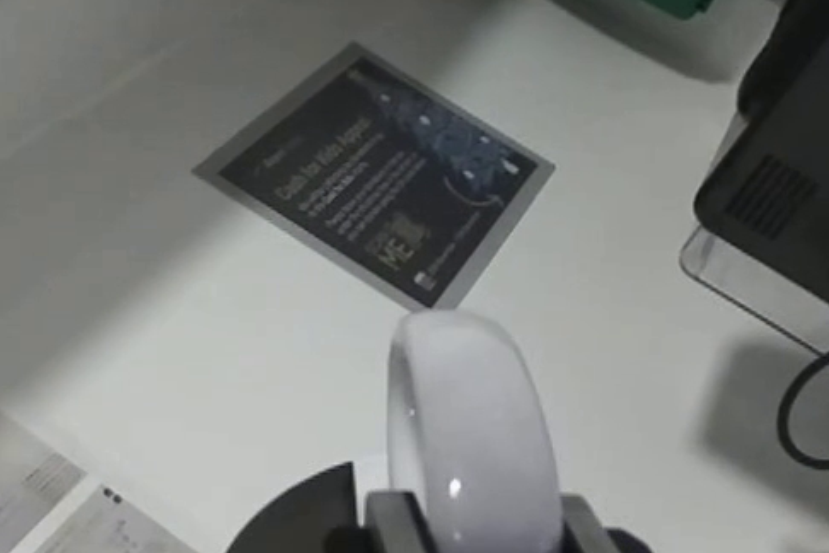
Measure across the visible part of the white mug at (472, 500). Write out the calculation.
Real size ≈ 2.0 cm
Edges: (423, 510), (559, 483)
Size in pixels = √((559 - 423)² + (510 - 483)²) = 139 px
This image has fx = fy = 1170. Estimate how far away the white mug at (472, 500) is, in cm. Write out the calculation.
Distance from the camera = focal length · real size / size in pixels = 1170 · 2.0 / 139 = 16.8 cm
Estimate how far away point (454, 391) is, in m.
0.173
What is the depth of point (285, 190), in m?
0.917
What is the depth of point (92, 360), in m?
0.730
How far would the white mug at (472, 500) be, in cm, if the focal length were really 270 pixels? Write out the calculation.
Distance from the camera = focal length · real size / size in pixels = 270 · 2.0 / 139 = 3.9 cm
